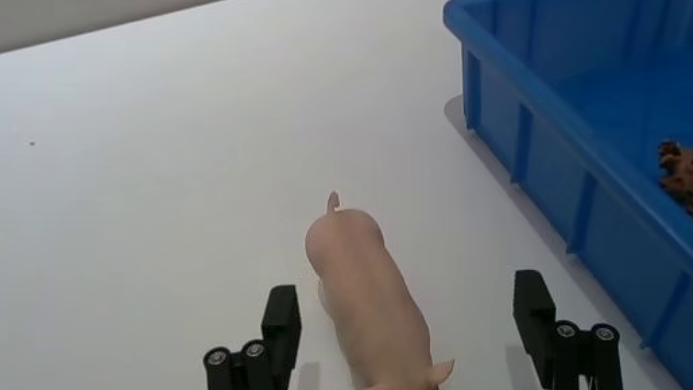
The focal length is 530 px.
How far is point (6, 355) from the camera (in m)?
0.21
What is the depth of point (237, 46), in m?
0.37
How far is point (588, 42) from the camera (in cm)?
29.9
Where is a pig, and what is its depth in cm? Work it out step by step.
Position in the image: (382, 329)
Opposite edges: (334, 324), (405, 285)
Apparent span = √((405 − 334)² + (324 − 285)²) = 81 px
True span ≈ 2.5 cm
Depth = focal length × true span ÷ apparent span = 530 × 2.5 ÷ 81 = 16.4 cm
